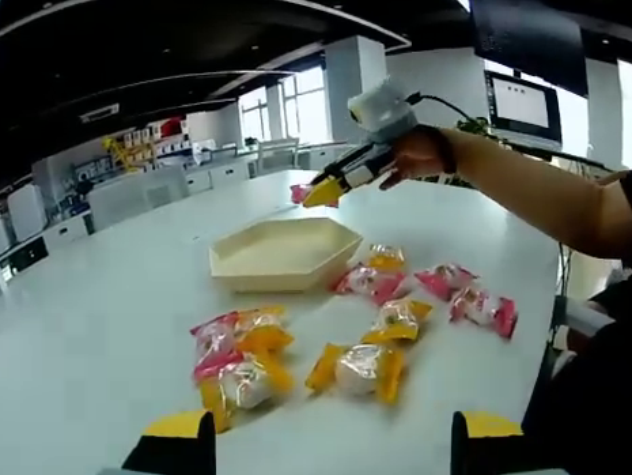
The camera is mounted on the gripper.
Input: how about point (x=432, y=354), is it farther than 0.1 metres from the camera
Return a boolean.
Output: True
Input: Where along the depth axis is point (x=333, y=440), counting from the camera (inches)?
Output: 5.8 inches.
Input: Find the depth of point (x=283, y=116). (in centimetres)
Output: Maybe 581.5 centimetres.
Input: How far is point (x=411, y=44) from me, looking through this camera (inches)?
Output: 152.4 inches.
